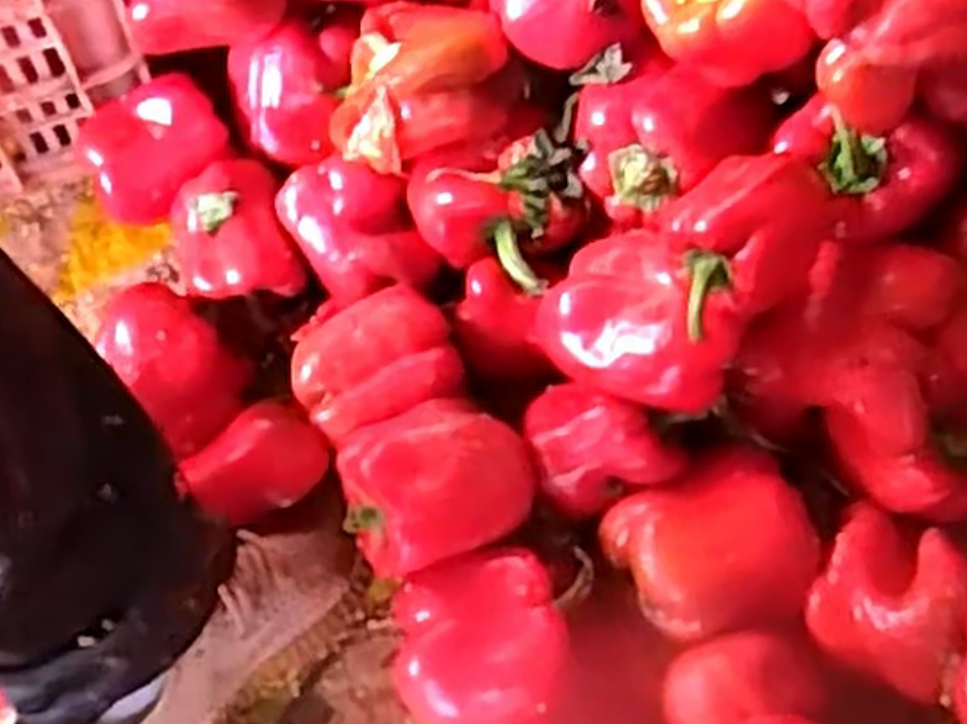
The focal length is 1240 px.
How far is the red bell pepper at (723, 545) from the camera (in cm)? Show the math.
Edges: (634, 593), (809, 516)
Actual size: about 10.0 cm
Size in pixels = sqrt((809 - 634)^2 + (593 - 516)^2) = 191 px
Depth = focal length * actual size / size in pixels = 1240 * 10.0 / 191 = 64.9 cm
